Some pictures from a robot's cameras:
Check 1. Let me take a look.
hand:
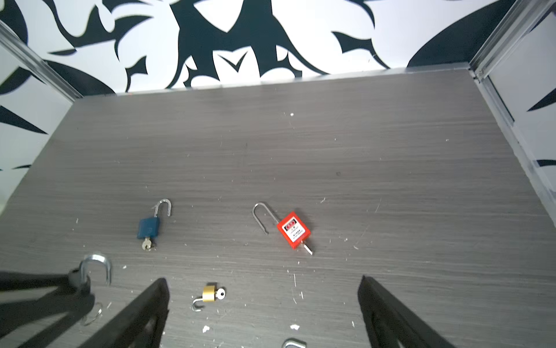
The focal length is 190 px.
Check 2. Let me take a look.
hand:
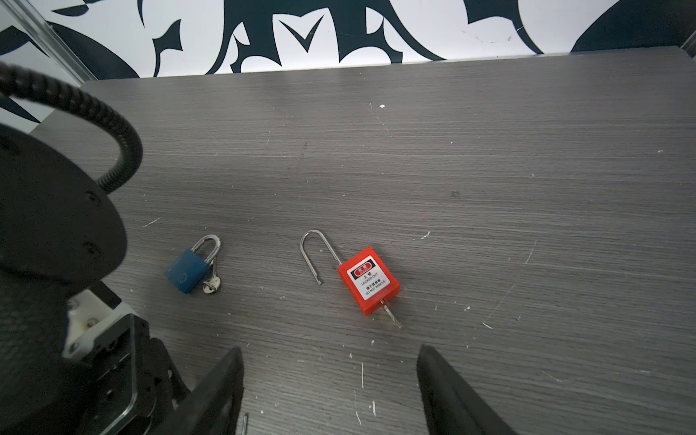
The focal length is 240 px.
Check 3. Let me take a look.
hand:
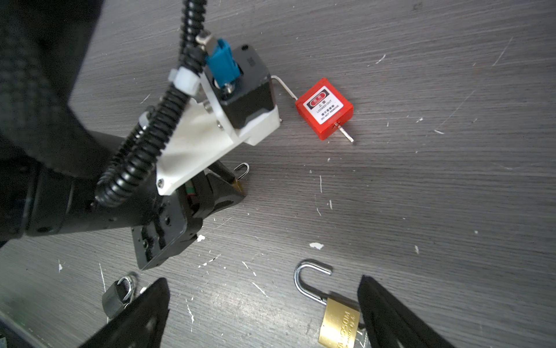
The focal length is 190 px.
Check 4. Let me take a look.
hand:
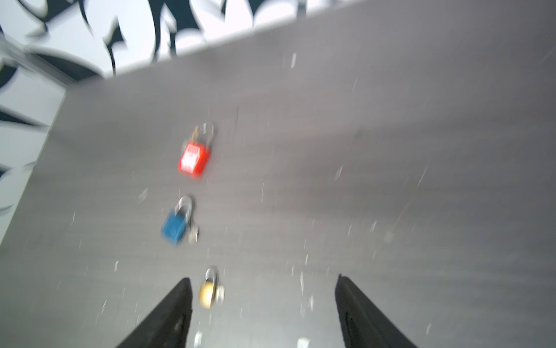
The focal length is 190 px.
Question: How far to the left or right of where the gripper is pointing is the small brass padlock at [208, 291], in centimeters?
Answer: 7.4 cm to the left

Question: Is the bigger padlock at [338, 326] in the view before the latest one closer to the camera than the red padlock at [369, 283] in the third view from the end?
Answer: yes

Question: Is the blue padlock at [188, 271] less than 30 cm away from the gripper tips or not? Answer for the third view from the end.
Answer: yes

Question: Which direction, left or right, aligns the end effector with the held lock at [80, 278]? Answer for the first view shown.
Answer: left

